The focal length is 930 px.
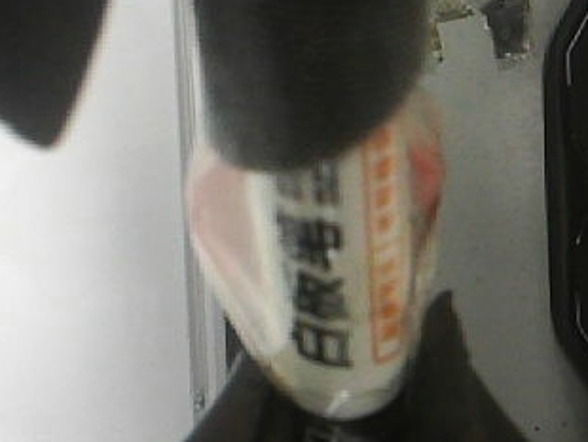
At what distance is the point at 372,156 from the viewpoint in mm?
84

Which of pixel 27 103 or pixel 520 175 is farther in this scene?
pixel 520 175

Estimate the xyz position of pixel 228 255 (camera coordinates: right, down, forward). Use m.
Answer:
(-0.007, 0.003, 0.095)

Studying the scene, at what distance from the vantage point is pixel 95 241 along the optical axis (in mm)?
358

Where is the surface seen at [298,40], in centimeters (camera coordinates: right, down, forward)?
(0.0, -1.5, 7.9)

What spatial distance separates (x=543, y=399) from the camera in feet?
3.361

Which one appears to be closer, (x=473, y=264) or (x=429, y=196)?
(x=429, y=196)

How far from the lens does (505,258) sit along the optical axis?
1.022 m

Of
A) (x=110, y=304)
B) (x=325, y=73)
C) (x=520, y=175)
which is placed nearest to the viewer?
(x=325, y=73)

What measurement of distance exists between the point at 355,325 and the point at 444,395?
0.048ft

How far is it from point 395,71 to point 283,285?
0.080ft

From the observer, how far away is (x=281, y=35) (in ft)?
0.258

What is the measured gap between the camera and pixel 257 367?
0.356 feet

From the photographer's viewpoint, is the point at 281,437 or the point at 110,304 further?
the point at 110,304

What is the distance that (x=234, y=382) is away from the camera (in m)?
0.109

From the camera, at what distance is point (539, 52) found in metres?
0.996

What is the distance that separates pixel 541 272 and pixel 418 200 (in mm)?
964

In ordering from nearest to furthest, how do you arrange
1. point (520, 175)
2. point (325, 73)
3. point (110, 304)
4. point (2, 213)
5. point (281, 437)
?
point (325, 73), point (281, 437), point (2, 213), point (110, 304), point (520, 175)

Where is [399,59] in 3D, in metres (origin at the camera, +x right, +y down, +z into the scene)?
(0.009, -0.014, 0.082)

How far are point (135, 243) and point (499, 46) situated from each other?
725 millimetres

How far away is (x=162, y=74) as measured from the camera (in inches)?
15.01

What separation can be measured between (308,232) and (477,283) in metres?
0.967

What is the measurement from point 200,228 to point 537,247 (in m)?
0.959
